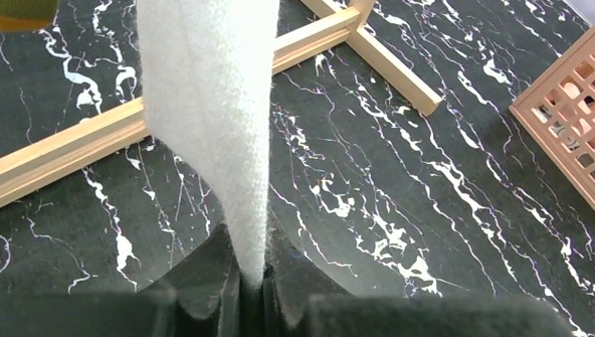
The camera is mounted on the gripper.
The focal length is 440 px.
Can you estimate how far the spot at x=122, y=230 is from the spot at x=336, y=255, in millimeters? 177 mm.
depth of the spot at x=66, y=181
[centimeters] 34.3 cm.
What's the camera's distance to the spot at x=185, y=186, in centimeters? 36.9 cm.
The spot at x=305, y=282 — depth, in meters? 0.085 m.
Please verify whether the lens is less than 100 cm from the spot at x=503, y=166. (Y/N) Y.
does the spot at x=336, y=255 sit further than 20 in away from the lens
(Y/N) N.
